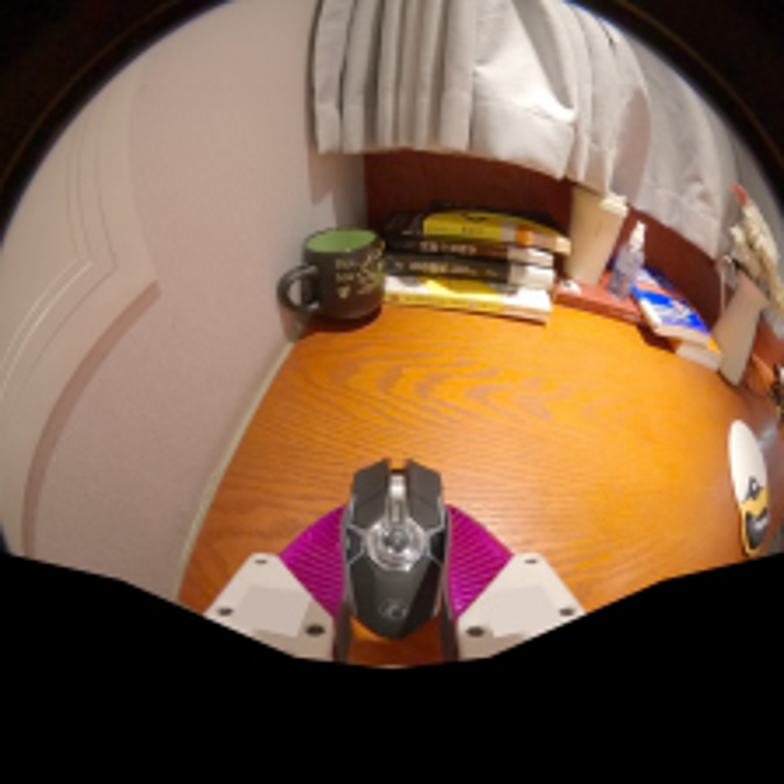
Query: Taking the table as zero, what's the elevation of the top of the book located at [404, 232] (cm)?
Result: 9.1 centimeters
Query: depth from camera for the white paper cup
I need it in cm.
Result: 30.9 centimeters
